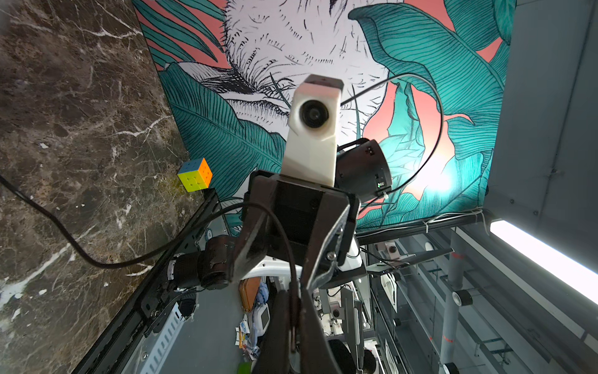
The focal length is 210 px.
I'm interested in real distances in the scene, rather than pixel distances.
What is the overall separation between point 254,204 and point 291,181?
0.148 ft

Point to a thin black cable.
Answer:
(97, 264)

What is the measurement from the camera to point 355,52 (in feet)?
1.906

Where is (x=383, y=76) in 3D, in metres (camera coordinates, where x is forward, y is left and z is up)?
(0.601, -0.258, 0.282)

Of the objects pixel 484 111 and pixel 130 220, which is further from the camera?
pixel 484 111

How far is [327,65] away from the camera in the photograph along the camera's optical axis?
1.941 feet

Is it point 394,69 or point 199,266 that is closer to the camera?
point 199,266

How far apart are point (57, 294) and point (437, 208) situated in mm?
939

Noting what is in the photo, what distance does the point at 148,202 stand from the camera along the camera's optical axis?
0.407m

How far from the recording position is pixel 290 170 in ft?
0.611

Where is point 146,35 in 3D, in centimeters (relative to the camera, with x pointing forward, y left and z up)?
(56.2, 39.4, 36.7)

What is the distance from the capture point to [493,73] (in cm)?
60.1

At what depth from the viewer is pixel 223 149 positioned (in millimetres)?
666

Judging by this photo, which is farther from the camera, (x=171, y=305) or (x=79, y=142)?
(x=171, y=305)

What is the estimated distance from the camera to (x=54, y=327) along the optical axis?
0.232 meters

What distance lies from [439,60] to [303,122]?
2.151ft

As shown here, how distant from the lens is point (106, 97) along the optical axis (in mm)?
359

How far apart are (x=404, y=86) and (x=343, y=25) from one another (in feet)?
0.777
